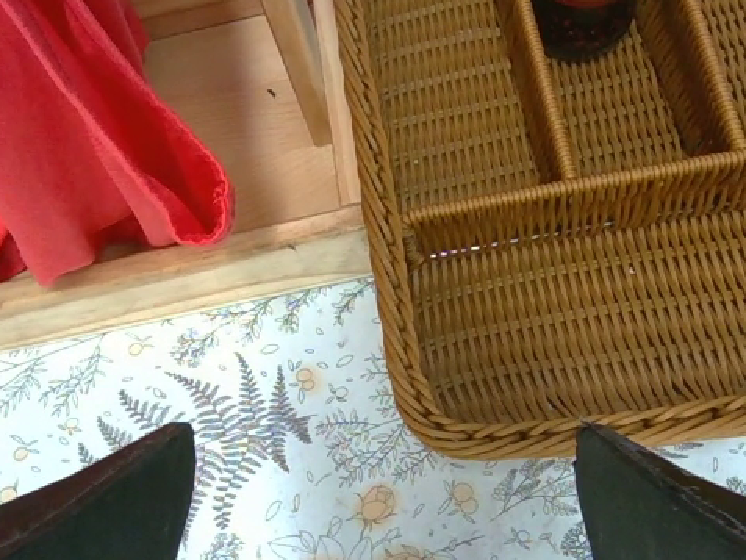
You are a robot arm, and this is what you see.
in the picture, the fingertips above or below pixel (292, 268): Below
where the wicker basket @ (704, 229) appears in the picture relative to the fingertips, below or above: Above
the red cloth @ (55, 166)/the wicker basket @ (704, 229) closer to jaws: The red cloth
